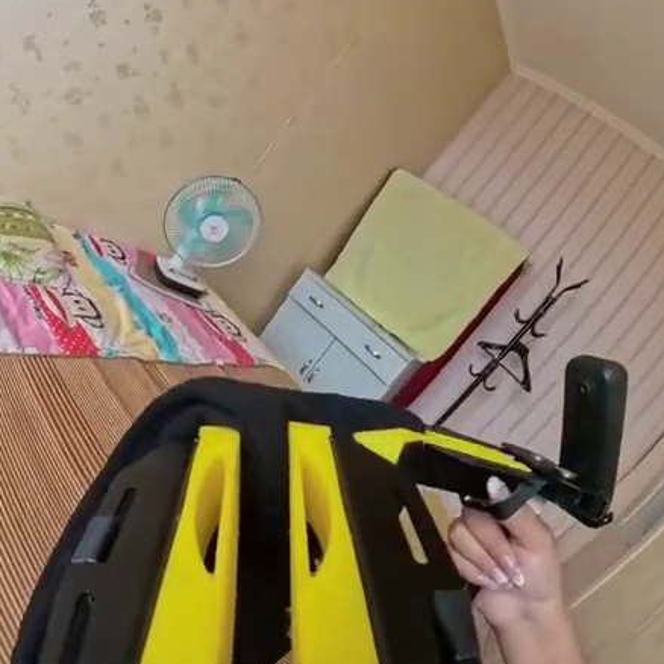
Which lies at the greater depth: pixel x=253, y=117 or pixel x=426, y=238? pixel x=426, y=238
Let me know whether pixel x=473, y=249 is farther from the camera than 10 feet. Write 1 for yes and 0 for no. 0
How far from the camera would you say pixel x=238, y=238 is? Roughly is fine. 5 feet
